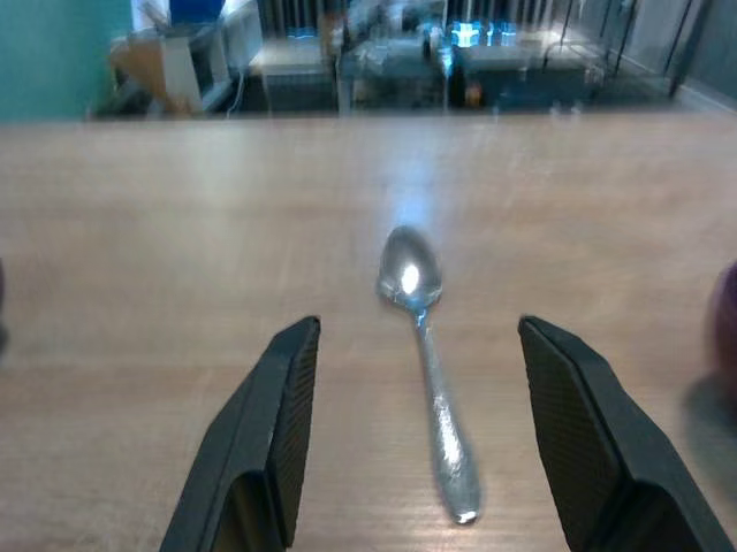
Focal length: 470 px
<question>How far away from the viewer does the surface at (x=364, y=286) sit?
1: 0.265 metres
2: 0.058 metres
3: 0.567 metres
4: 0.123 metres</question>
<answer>1</answer>
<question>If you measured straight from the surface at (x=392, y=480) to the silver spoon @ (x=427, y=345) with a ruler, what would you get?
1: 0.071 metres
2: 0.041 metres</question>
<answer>1</answer>
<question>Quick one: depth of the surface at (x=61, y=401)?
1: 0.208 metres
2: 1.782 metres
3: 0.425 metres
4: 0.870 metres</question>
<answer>1</answer>
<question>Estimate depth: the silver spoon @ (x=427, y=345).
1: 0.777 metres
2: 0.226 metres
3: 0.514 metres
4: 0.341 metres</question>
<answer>2</answer>
